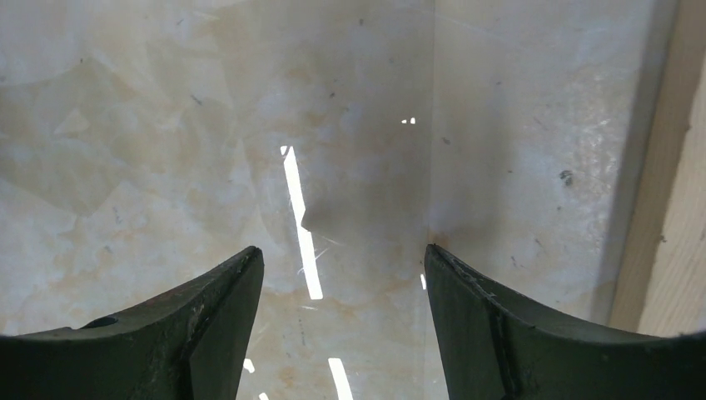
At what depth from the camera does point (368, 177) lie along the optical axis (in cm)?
15.0

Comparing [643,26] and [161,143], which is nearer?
[643,26]

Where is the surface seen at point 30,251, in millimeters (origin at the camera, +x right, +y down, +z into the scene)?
(-216, 33, 237)

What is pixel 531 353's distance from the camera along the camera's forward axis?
2.50 inches

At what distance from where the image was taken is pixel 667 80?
0.11 meters

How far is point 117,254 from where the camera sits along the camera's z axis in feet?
0.69

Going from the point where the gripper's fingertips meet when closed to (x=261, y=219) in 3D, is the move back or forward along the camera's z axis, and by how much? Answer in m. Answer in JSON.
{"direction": "forward", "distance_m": 0.024}

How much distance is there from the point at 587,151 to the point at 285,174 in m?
0.12

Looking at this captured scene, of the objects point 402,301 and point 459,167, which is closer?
point 459,167

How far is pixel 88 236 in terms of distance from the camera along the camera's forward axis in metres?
0.21

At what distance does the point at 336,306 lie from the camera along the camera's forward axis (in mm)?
175

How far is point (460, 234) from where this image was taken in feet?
0.48

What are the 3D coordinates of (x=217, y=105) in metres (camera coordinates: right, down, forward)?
(-0.061, -0.044, 0.162)

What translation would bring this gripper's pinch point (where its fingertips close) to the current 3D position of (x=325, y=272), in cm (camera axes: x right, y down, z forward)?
(-0.9, 1.3, 2.2)

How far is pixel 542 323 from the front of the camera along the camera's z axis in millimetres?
73

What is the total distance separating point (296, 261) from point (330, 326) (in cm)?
3.7

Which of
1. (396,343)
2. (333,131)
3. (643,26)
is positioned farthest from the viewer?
(396,343)

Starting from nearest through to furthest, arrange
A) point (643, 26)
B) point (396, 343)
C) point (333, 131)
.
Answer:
1. point (643, 26)
2. point (333, 131)
3. point (396, 343)

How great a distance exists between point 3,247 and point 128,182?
138 millimetres

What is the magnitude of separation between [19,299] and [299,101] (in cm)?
27.0

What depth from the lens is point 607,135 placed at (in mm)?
120

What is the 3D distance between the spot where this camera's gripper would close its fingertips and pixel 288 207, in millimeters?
36

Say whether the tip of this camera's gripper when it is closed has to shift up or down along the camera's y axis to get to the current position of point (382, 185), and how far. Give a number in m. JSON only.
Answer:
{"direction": "up", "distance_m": 0.027}

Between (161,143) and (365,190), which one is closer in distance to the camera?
(365,190)

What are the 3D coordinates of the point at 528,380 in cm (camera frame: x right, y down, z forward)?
(3.2, 3.2, 6.5)

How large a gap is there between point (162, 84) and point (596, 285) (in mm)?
204

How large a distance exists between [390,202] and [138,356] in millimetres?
107
